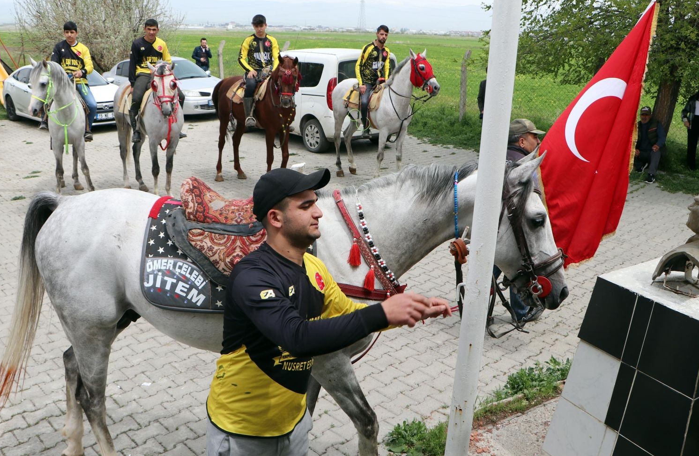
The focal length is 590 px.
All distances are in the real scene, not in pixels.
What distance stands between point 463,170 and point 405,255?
0.64 metres

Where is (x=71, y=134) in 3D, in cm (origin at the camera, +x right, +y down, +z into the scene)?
(-485, -164, 1030)

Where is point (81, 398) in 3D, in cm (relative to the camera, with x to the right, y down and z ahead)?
(-178, 113, 390)

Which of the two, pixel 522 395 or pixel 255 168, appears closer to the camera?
pixel 522 395

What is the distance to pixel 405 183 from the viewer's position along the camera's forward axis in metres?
3.60

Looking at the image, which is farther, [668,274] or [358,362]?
[358,362]

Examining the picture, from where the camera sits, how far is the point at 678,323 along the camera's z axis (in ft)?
11.2

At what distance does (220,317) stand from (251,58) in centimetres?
927

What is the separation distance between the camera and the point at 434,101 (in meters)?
21.4

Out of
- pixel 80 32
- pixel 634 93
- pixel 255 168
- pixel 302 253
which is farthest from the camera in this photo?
pixel 80 32

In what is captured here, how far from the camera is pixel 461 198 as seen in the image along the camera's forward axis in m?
3.56

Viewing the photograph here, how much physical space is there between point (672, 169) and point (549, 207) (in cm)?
1036

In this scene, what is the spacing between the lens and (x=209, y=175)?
12419 millimetres

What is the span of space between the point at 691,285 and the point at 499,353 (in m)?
2.45

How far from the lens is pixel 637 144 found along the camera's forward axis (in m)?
12.5

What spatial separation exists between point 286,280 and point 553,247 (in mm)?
1948

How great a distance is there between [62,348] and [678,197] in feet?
35.9

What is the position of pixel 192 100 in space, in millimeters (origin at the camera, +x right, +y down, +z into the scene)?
(-4664, -3779, 17522)

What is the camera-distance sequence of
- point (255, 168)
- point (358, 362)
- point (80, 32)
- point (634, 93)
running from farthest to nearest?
point (80, 32), point (255, 168), point (358, 362), point (634, 93)

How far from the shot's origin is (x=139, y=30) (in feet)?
80.1

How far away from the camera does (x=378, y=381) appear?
206 inches

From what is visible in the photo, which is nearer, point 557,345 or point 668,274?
point 668,274

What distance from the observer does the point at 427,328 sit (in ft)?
20.9
